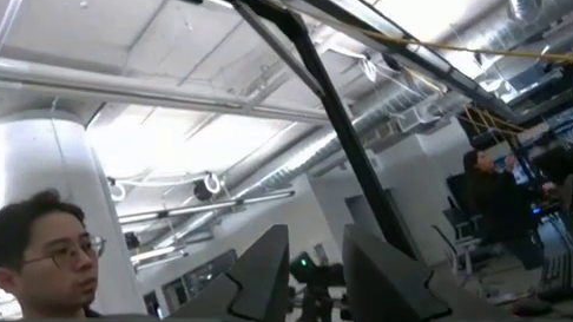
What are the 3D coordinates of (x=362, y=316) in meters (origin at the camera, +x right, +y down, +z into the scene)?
(0.018, 0.037, 0.090)

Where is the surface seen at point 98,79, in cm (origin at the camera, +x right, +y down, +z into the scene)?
(-135.8, -58.6, 276.6)

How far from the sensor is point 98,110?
324.0 cm

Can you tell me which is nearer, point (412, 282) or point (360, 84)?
point (412, 282)

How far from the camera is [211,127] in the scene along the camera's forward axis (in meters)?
4.310

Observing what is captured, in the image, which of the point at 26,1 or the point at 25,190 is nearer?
the point at 26,1

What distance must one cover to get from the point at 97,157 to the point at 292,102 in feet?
7.188

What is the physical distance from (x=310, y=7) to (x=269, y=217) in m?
4.428

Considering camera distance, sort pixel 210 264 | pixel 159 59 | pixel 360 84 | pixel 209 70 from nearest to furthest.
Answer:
1. pixel 159 59
2. pixel 209 70
3. pixel 360 84
4. pixel 210 264

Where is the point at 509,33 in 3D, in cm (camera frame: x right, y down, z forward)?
(270.3, -153.9, 466.1)

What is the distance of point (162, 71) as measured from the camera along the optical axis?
125.05 inches

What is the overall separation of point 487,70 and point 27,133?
555.0 cm

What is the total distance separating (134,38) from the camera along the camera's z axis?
9.004 ft

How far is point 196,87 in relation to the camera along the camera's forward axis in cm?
353.2

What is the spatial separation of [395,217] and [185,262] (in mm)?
5446

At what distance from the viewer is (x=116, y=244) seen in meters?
2.856

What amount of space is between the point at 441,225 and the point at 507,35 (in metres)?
2.633

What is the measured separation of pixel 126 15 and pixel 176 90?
0.861 meters

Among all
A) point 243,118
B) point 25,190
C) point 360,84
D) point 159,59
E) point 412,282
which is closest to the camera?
point 412,282

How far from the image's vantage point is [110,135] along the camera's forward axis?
11.822ft

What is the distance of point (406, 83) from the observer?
5.350m

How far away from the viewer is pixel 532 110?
17.836ft

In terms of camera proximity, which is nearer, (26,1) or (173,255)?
(26,1)
